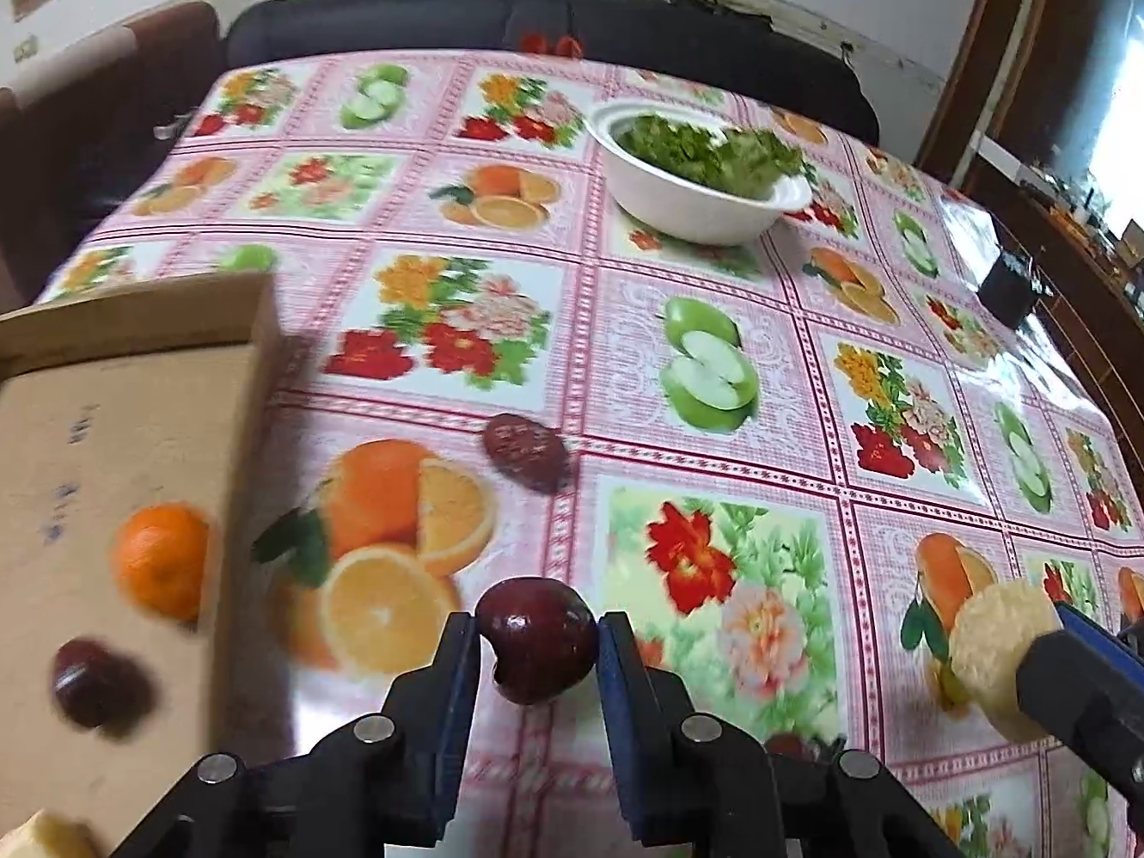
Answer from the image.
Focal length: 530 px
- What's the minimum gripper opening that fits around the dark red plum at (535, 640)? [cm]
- 2.4 cm or so.
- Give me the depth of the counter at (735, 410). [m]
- The depth is 0.222 m.
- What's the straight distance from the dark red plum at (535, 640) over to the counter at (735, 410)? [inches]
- My estimate is 6.1 in.
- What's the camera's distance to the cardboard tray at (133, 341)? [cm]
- Depth: 19.4 cm.
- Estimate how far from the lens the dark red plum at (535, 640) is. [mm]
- 115 mm, roughly.
